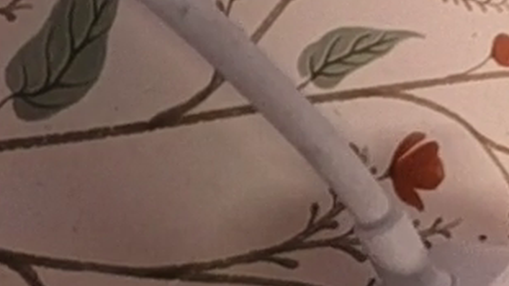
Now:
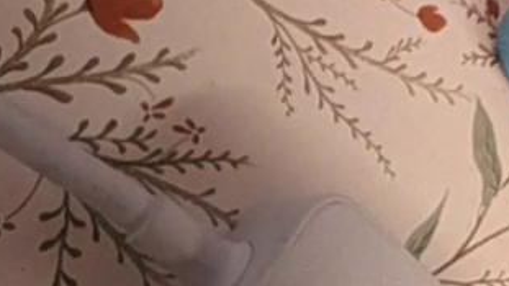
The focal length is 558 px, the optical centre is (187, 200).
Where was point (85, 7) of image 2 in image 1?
[389, 173]
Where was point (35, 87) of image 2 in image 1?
[340, 245]
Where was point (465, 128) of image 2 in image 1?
out of view
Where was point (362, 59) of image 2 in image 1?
out of view
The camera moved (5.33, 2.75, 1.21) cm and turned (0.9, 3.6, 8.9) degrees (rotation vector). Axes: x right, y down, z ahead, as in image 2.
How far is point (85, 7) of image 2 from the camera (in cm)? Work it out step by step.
Match in image 1: (389, 173)
Lens distortion: too large to triangulate
Estimated depth ≈ 10.2 cm
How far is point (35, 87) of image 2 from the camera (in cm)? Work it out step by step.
Match in image 1: (340, 245)
Lens distortion: too large to triangulate
Estimated depth ≈ 9.9 cm
